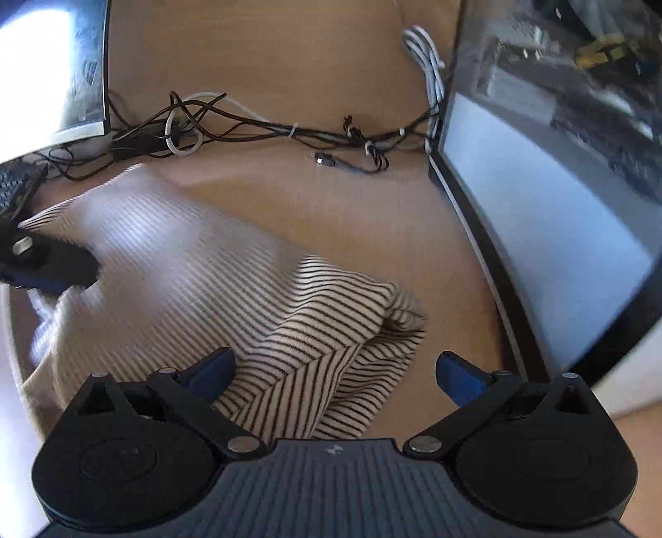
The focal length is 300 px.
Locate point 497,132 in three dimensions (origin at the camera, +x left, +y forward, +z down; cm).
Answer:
(-14.1, 22.3, -12.8)

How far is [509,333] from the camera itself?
0.611ft

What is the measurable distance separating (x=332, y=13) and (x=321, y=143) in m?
0.199

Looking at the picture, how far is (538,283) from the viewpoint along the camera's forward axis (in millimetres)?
169

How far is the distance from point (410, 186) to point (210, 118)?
303mm

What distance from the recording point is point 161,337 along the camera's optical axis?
119 mm

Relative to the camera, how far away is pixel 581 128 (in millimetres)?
122

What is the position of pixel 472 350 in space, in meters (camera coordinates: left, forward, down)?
(-0.095, 0.199, 0.050)

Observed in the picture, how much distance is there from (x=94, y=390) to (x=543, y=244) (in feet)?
0.758

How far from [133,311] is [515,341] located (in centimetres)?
22.1

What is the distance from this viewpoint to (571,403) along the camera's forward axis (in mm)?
66

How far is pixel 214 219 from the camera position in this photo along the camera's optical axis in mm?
191

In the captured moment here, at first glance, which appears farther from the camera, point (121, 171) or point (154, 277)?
point (121, 171)

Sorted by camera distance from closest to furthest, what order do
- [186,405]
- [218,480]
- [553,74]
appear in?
[218,480]
[186,405]
[553,74]

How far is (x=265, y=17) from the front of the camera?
309 mm

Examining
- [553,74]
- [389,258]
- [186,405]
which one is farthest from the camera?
[389,258]

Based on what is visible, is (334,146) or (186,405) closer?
(186,405)

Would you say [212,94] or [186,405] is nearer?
[186,405]

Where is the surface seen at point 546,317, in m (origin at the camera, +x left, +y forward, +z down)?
(-0.126, 0.155, 0.023)

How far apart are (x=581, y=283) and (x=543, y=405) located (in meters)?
0.102

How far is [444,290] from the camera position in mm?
239

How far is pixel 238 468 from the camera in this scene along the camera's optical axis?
0.049m

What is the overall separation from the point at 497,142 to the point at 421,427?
23.3 cm
